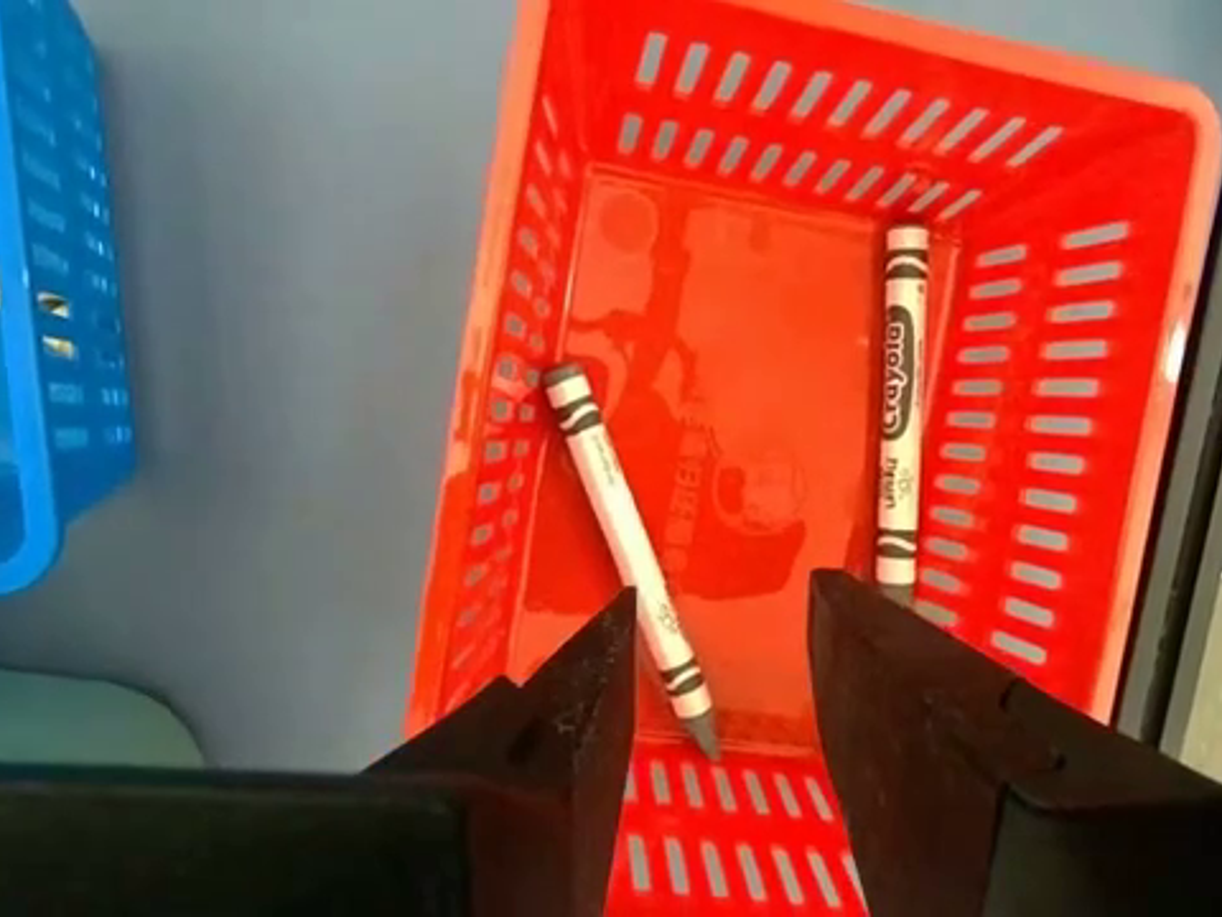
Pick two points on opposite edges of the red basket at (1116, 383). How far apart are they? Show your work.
Actual size ≈ 11.4 cm
Edges: (454, 413), (1145, 526)
Apparent size = √((1145 - 454)² + (526 - 413)²) = 700 px
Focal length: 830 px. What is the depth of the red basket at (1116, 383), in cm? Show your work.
Depth = focal length · actual size / apparent size = 830 · 11.4 / 700 = 13.5 cm
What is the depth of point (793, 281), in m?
0.18
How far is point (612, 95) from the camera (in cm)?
14.8
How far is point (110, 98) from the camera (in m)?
0.16
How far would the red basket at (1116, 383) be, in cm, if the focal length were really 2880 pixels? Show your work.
Depth = focal length · actual size / apparent size = 2880 · 11.4 / 700 = 46.9 cm
